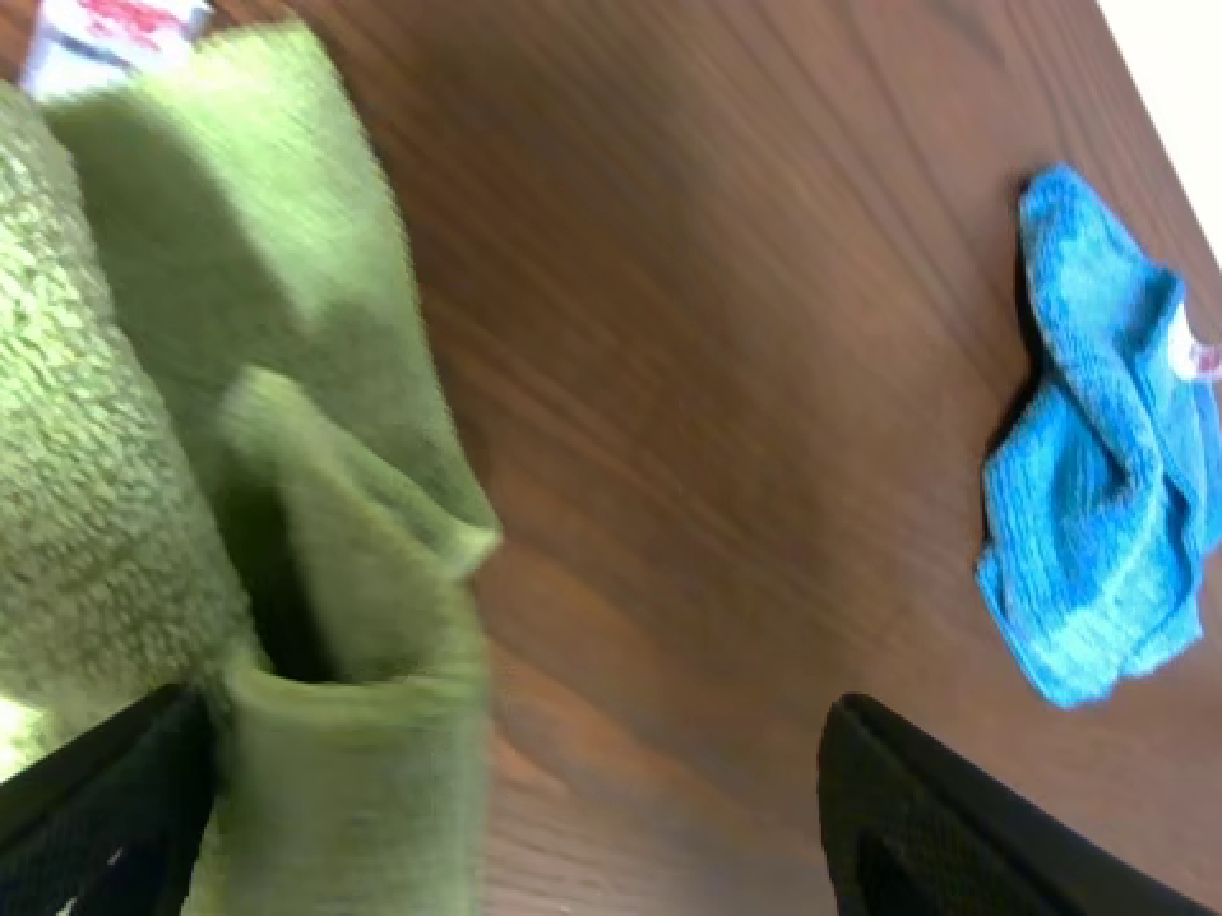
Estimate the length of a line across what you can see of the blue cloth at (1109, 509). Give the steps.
Physical span ≈ 18.4 cm
Edge pixels: (1095, 697), (1130, 237)
Apparent span = √((1130 − 1095)² + (697 − 237)²) = 461 px
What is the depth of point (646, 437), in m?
0.221
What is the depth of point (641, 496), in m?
0.222
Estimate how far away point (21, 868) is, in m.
0.061
